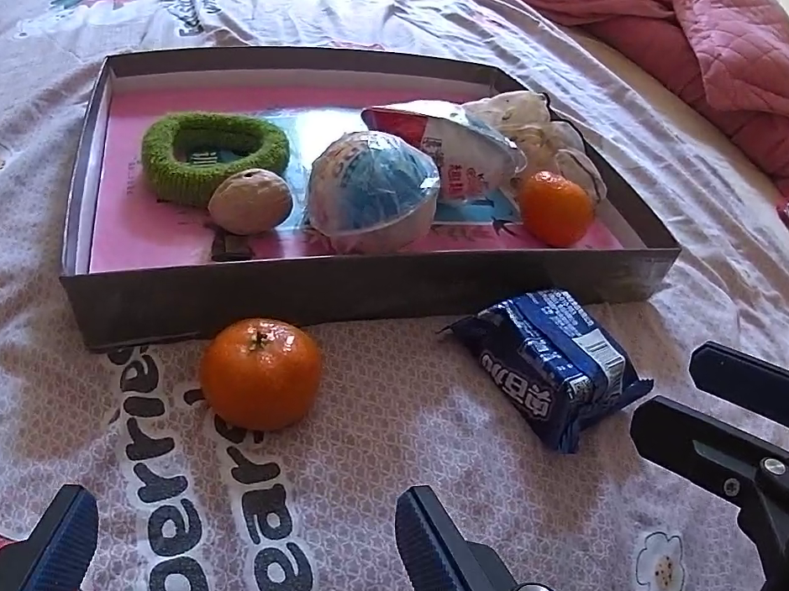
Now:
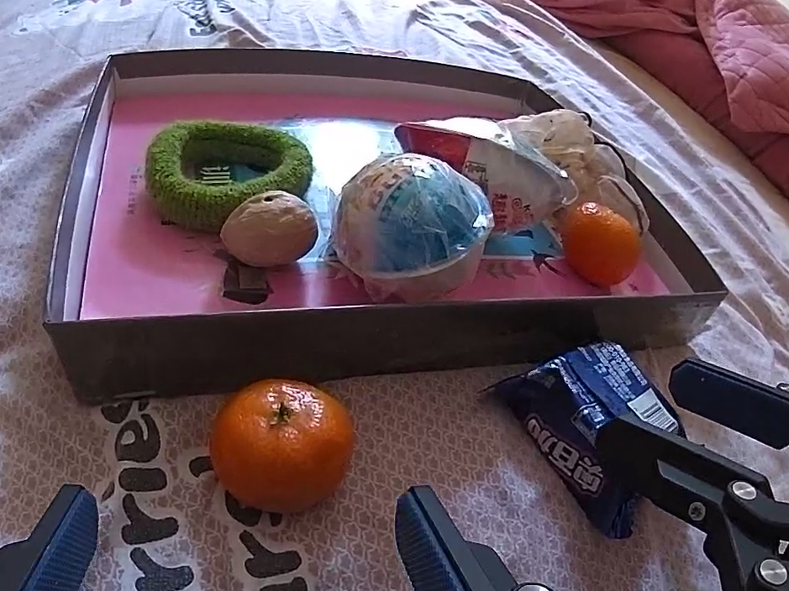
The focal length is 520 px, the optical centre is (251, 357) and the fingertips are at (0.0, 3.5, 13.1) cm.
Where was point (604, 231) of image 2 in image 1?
[556, 196]
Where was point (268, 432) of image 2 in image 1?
[249, 359]
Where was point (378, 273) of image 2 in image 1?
[342, 231]
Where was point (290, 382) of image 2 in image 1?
[267, 319]
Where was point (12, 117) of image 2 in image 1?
[20, 114]
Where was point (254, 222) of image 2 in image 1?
[236, 195]
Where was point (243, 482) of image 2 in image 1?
[229, 405]
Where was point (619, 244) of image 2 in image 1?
[572, 208]
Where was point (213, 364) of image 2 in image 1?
[203, 312]
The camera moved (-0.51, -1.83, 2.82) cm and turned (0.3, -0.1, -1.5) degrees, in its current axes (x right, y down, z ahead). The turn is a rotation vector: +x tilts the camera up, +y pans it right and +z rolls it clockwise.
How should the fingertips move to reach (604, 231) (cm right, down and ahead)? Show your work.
Match in image 1: (556, 196)
Lens distortion: too large to triangulate
Depth by eye ≈ 18.9 cm
Right of the camera ≈ 15.9 cm
Down from the camera ≈ -5.7 cm
Offset = (right, down, depth) − fingertips = (15.9, -5.7, 18.9) − (0.0, 3.5, 13.1) = (15.9, -9.2, 5.8) cm
Between the fingers? no
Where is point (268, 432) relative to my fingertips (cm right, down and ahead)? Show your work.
Match in image 1: (249, 359)
Lens distortion: small
With the camera's turn undone = (249, 359) rotated by (-0.3, 0.1, 1.5) degrees = (250, 362)
Parallax in y = 362 − 432 = -70 px
Pixels from centre = 362 − 357 = 5 px
Depth = (focal length × move down − pixels from centre × move ahead) ÷ parallax = (520 × (-1.83) − 5 × 2.82) ÷ (-70) = (-951.6 − 14.1) ÷ (-70) = -965.7 ÷ (-70) = 13.8 cm
Right of the camera = (x − centre x) × depth ÷ focal length = (268 − 251) × 13.8 ÷ 520 = 0.5 cm
Down from the camera = (y − centre y) × depth ÷ focal length = (432 − 357) × 13.8 ÷ 520 = 2.0 cm
Offset = (right, down, depth) − fingertips = (0.5, 2.0, 13.8) − (0.0, 3.5, 13.1) = (0.5, -1.5, 0.7) cm
Between the fingers? maybe
